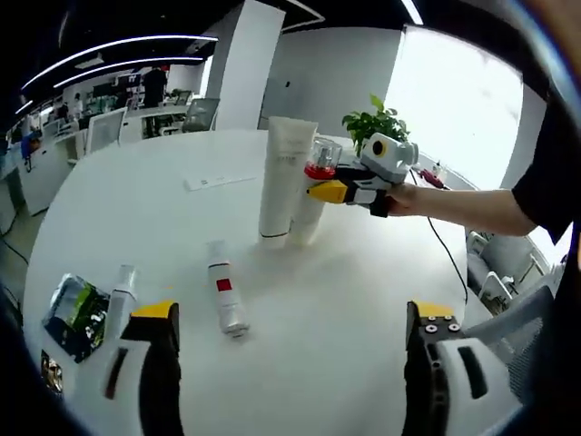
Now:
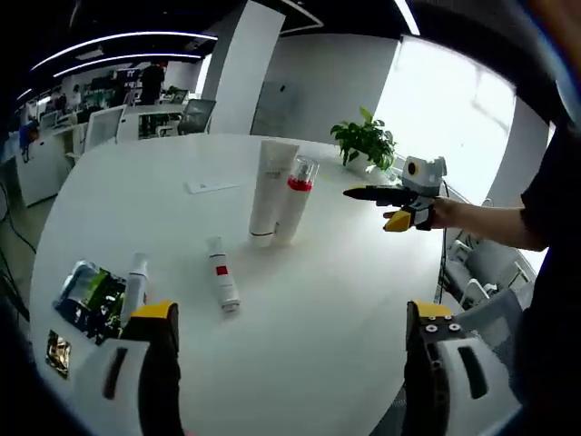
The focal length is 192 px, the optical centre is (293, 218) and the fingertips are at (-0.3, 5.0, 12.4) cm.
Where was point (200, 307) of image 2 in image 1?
[198, 330]
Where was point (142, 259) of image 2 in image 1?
[128, 272]
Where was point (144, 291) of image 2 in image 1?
[129, 311]
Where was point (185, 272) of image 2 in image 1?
[182, 285]
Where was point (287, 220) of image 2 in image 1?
[304, 216]
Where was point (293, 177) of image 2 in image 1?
[311, 163]
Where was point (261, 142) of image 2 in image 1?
[271, 124]
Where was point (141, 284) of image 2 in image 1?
[125, 304]
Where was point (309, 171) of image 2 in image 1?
[330, 155]
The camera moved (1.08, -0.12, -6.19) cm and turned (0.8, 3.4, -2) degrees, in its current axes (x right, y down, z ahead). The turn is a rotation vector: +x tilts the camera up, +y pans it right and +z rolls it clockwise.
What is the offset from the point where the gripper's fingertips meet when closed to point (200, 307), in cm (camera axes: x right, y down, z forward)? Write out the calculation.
Same point in image 1: (198, 330)
Lens distortion: too large to triangulate
Depth by eye ≈ 21.5 cm
Right of the camera ≈ -12.6 cm
Down from the camera ≈ 12.0 cm
Offset = (right, down, depth) − fingertips = (-12.6, 12.0, 21.5) − (-0.3, 5.0, 12.4) = (-12.3, 7.0, 9.1) cm
If I closed now, would that point be between the fingertips? no
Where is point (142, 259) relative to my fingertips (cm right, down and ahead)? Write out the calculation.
Same point in image 1: (128, 272)
Lens distortion: too large to triangulate
Depth by eye ≈ 21.2 cm
Right of the camera ≈ -22.4 cm
Down from the camera ≈ 6.1 cm
Offset = (right, down, depth) − fingertips = (-22.4, 6.1, 21.2) − (-0.3, 5.0, 12.4) = (-22.1, 1.1, 8.8) cm
If I closed now, would that point be between the fingertips? no
